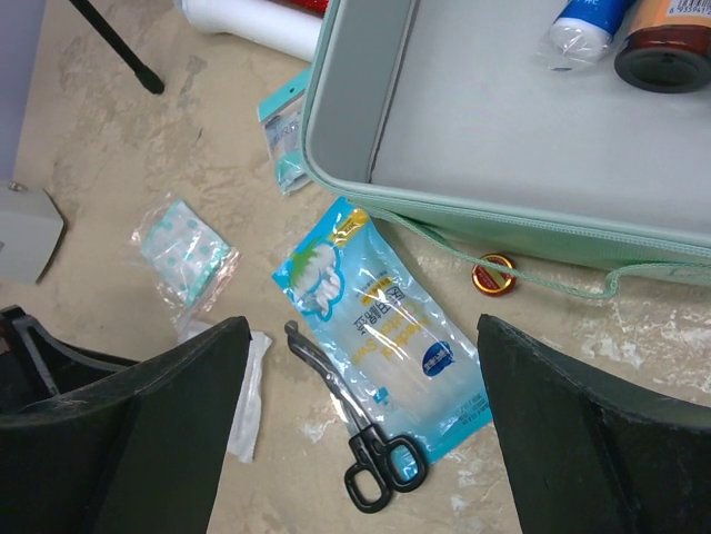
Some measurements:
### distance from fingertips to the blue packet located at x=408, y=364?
13.3 cm

